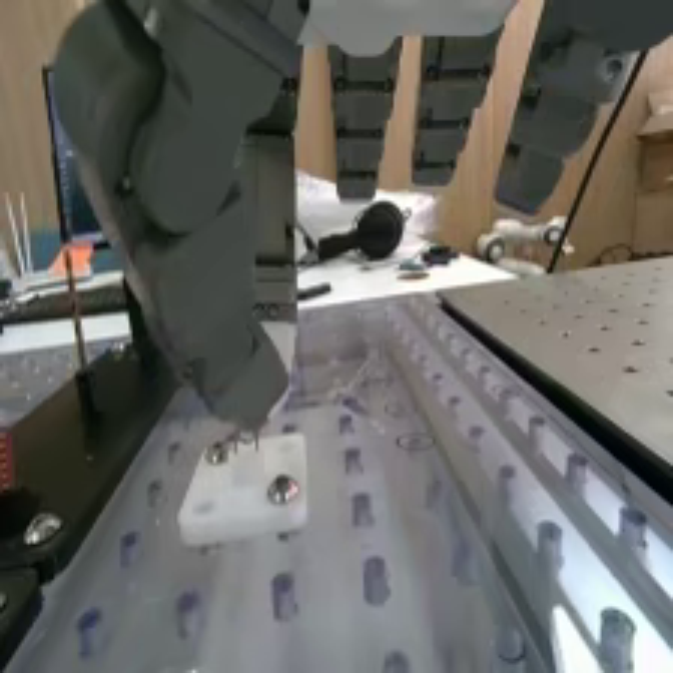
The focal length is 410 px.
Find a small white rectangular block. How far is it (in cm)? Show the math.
Location: (241, 512)
Endpoints: (188, 490), (305, 482)
Apparent size = sqrt((305 - 188)^2 + (490 - 482)^2) = 117 px
Actual size ≈ 4.0 cm
Distance from the camera = focal length * actual size / apparent size = 410 * 4.0 / 117 = 14.0 cm
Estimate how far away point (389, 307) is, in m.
0.335
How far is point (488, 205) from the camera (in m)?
2.637
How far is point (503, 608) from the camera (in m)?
0.098
